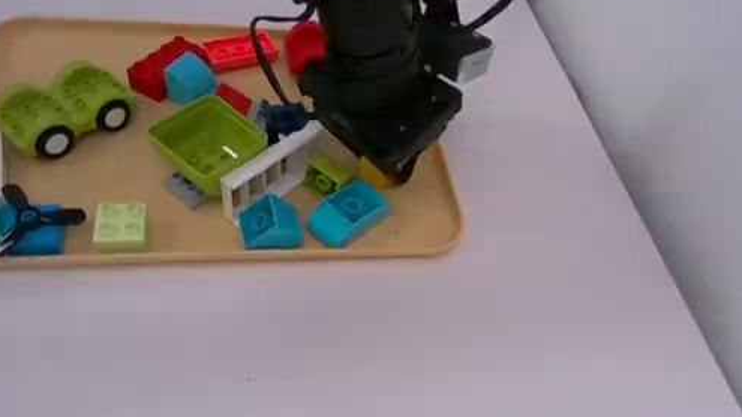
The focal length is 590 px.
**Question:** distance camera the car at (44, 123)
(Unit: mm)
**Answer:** roughly 426 millimetres

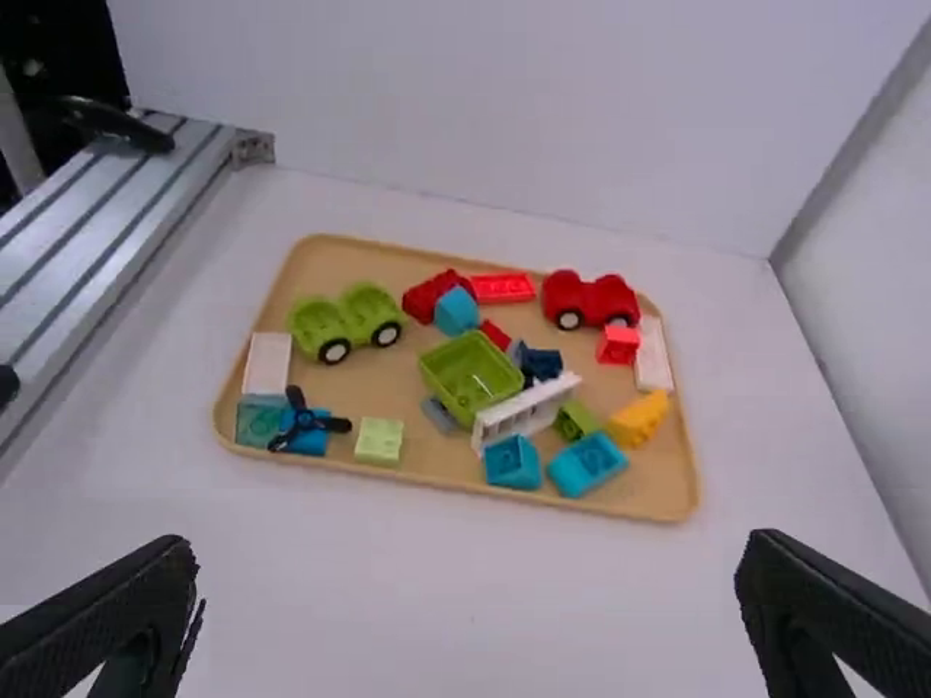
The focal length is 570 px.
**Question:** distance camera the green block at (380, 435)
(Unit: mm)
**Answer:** roughly 418 millimetres

